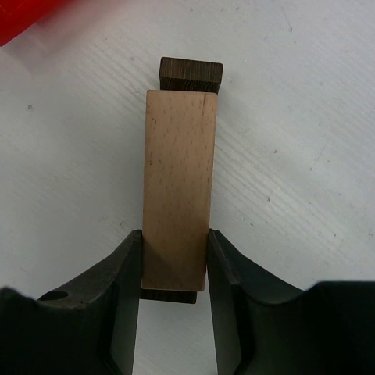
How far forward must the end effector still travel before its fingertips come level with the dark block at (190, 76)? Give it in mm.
Approx. 55mm.
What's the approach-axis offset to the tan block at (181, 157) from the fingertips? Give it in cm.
Around 1.9cm forward.
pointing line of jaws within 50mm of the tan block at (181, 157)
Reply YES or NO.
YES
